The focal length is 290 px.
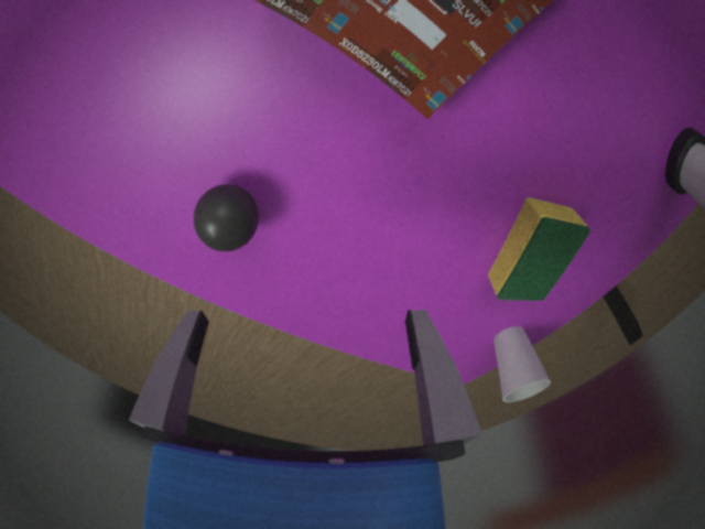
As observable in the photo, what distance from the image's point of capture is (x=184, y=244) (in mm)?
279

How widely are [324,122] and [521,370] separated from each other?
0.381 meters

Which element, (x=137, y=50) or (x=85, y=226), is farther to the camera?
(x=85, y=226)

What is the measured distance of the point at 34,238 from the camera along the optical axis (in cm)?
115.4

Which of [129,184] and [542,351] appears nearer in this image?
[129,184]

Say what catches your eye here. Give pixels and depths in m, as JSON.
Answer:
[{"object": "ball", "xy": [226, 217], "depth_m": 0.198}, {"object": "sponge", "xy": [537, 250], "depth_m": 0.235}, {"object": "cup", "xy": [518, 366], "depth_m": 0.341}]

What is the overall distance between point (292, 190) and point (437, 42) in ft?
0.536

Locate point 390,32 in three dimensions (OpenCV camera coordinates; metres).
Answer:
(0.022, -0.132, 0.127)

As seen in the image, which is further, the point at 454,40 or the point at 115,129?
the point at 115,129

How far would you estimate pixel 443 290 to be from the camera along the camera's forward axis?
32.9 centimetres

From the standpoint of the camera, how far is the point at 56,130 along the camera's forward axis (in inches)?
6.53

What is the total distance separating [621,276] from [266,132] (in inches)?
20.49

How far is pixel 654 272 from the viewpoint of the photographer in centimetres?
140.0

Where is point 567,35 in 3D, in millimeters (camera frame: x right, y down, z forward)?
(169, -179, 131)

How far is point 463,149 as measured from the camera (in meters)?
0.212

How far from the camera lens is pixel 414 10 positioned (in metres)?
0.117

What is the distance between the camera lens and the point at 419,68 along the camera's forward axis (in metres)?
0.142

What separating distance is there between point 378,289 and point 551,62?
0.940ft
